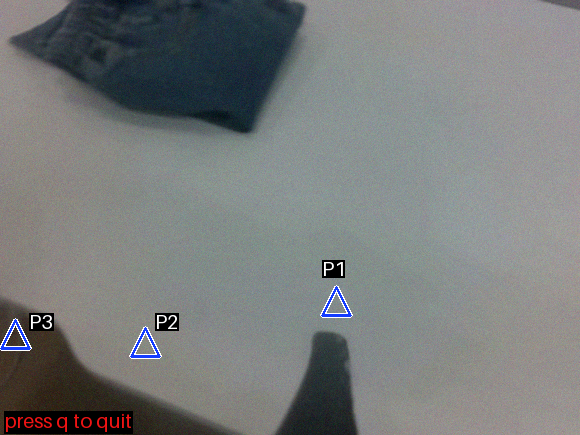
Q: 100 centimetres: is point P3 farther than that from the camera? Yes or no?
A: no
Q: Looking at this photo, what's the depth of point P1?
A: roughly 43.8 centimetres
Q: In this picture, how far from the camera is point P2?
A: roughly 42.0 centimetres
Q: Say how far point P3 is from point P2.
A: roughly 10.0 centimetres
